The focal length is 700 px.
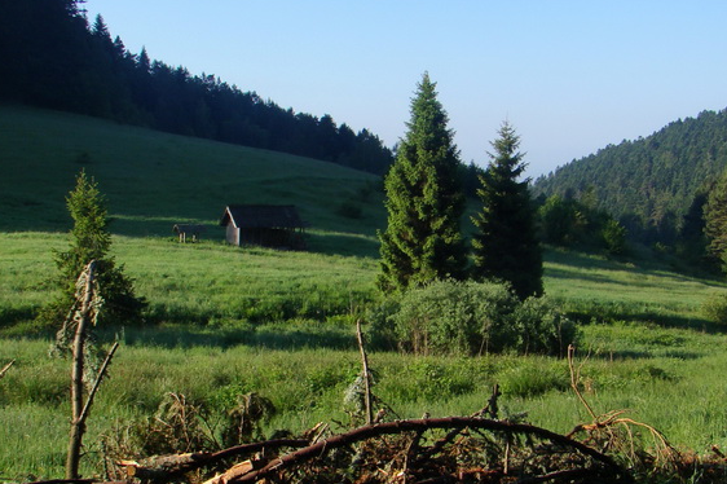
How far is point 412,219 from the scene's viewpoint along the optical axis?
34241 mm

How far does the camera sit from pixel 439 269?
33.1m

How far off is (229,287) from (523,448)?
84.8 feet

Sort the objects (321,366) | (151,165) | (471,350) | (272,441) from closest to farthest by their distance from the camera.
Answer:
1. (272,441)
2. (321,366)
3. (471,350)
4. (151,165)

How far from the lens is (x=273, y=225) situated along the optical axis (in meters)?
49.0

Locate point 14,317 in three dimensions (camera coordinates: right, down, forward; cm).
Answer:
(-1063, 232, 2148)

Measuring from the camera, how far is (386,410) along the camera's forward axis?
4.47m

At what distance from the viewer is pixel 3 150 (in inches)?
2504

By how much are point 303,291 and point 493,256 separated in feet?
36.1

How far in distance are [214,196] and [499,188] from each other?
32534 mm

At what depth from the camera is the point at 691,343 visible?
26248 millimetres

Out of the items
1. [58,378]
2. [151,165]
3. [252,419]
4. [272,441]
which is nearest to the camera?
[272,441]

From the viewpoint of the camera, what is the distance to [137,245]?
4019 cm

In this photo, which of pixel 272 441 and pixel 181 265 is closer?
pixel 272 441

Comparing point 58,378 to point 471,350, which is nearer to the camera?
point 58,378

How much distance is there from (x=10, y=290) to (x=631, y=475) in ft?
80.6

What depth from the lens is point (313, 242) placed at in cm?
5240

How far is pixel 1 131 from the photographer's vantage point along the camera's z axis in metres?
70.1

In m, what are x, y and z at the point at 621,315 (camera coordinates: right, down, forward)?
(12.26, 3.47, 32.90)

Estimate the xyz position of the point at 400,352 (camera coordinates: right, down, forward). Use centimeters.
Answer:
(95, 286, 1793)

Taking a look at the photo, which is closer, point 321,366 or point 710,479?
point 710,479

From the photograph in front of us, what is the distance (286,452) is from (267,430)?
2.86m

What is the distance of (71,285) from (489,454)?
51.7ft
